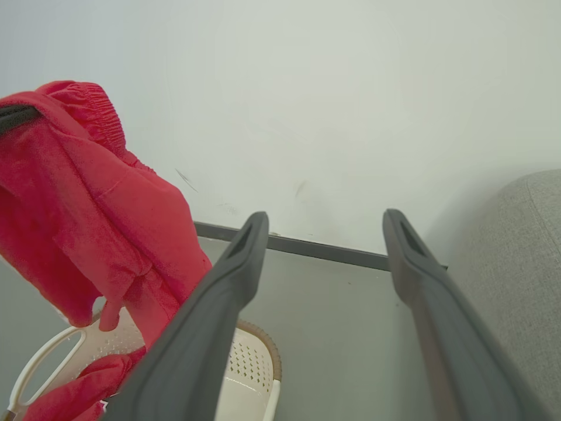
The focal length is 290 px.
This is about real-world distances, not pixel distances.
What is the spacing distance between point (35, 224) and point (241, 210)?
1.369 ft

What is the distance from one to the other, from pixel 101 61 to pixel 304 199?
17.05 inches

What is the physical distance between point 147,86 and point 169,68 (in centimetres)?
6.6

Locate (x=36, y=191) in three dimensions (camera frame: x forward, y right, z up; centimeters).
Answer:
(23.1, -18.5, 1.5)

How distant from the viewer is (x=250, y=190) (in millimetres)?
596

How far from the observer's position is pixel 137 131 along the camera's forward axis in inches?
23.52

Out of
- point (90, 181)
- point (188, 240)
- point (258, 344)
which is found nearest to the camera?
point (90, 181)

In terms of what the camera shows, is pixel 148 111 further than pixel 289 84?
Yes

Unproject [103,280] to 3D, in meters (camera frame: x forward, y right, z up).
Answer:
(0.250, -0.145, -0.058)

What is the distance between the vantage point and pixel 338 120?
433 mm

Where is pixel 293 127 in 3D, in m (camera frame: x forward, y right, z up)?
(0.467, 0.023, 0.137)

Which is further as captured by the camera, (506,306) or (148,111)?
(148,111)

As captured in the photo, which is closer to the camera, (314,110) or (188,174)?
(314,110)

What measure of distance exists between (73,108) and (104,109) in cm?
2.4

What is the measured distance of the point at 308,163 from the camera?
1.650ft

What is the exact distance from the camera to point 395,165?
44.6 cm

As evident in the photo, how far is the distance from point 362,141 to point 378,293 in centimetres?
32.3

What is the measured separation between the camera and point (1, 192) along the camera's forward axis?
232mm

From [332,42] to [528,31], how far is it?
225 millimetres

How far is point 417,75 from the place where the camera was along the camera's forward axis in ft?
1.16

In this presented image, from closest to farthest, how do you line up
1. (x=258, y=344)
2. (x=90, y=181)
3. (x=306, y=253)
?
(x=90, y=181) < (x=258, y=344) < (x=306, y=253)

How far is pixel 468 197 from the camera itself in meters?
0.43

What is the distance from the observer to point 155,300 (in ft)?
0.92
